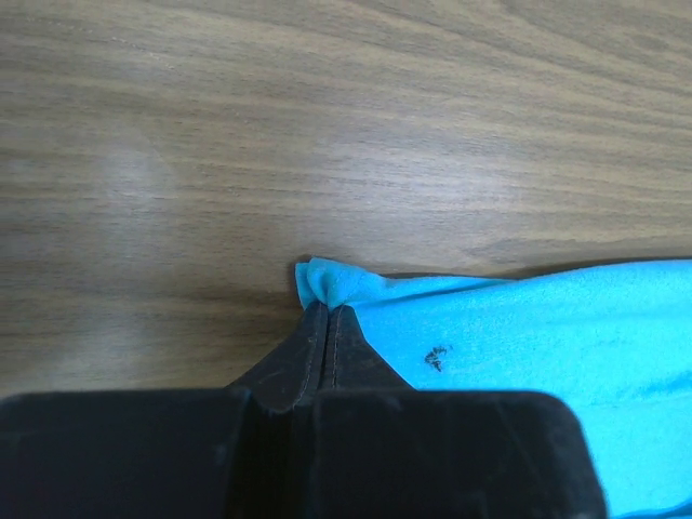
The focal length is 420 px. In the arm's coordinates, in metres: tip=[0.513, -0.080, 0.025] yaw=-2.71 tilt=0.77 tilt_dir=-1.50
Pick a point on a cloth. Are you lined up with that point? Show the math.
Cloth: at (597, 337)
Going straight down, the gripper lands at: (328, 308)
Error right in the image ≈ 0.127 m
Error up in the image ≈ -0.026 m
Image right, in the arm's axes = (cos(yaw), sin(yaw)) = (cos(-2.71), sin(-2.71)) = (-0.908, -0.418)
Image up, in the arm's axes = (-sin(yaw), cos(yaw)) = (0.418, -0.908)
Move = error right × image right + error up × image up = 0.127 × (-0.908, -0.418) + (-0.026) × (0.418, -0.908) = (-0.126, -0.029) m
Goal = tip + move = (0.513, -0.080) + (-0.126, -0.029) = (0.387, -0.109) m
Length of the move = √((-0.126)² + (-0.029)²) = 0.129 m
Lined up (within 0.02 m)? 0.129 ≥ 0.02, so no
